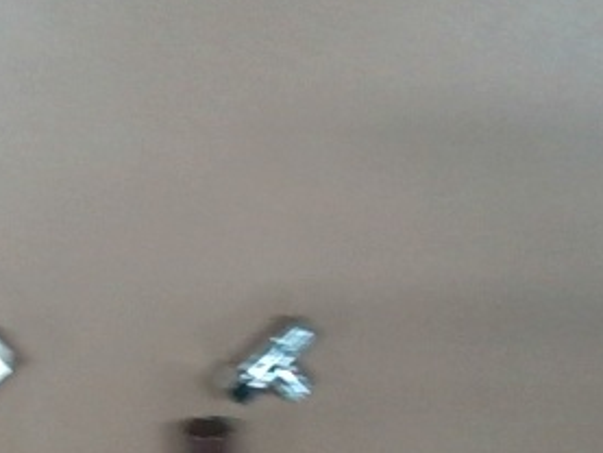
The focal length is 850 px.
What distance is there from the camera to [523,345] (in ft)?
1.709

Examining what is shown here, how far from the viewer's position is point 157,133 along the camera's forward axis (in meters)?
0.467

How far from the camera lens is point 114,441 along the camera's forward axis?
495 mm

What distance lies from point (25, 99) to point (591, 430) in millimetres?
396

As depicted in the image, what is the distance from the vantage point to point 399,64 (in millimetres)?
478

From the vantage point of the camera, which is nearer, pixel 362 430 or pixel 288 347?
pixel 288 347

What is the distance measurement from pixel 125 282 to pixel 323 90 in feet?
0.505

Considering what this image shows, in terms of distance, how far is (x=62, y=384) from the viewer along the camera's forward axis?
48.4 cm

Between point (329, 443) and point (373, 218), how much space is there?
0.141 metres

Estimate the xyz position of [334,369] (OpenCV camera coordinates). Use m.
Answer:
(0.019, 0.087, 0.506)

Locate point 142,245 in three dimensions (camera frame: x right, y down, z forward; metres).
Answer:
(-0.091, 0.011, 0.476)

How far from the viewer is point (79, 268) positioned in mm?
474

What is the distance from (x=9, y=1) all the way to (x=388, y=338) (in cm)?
28.2

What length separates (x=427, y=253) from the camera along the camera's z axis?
0.501 m

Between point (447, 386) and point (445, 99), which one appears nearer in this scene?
point (445, 99)

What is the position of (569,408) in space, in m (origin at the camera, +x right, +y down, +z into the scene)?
(0.168, 0.115, 0.534)

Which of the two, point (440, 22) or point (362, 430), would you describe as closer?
point (440, 22)

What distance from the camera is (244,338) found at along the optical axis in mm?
495

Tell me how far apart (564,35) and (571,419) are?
23.1 centimetres

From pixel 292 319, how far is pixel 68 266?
0.437ft

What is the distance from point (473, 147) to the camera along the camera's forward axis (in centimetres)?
49.3
